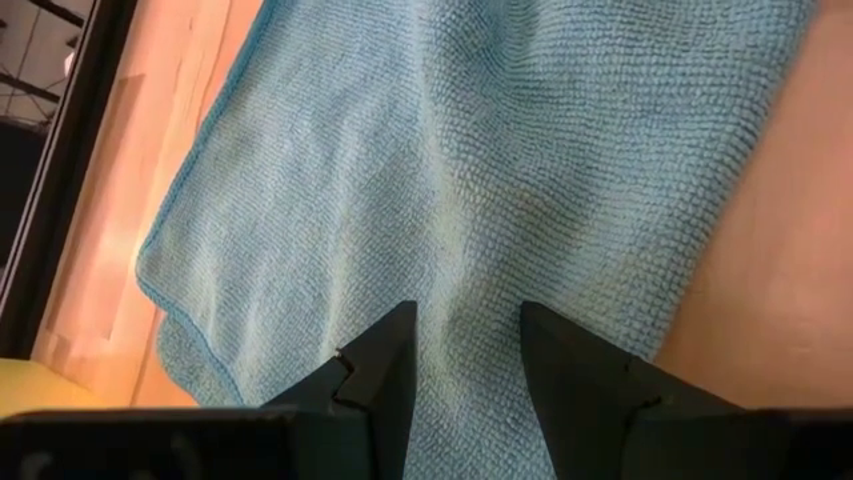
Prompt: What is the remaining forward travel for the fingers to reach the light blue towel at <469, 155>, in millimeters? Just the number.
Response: 20

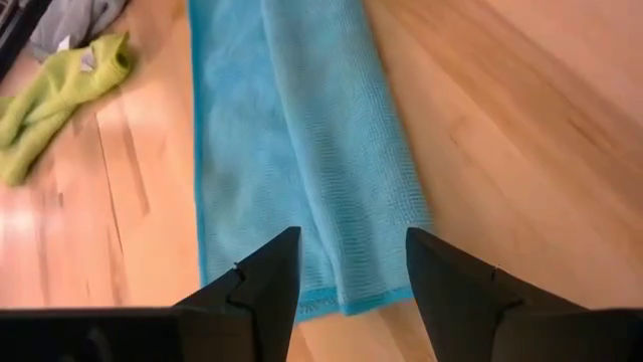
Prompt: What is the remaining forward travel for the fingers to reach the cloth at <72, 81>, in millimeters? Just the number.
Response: 254

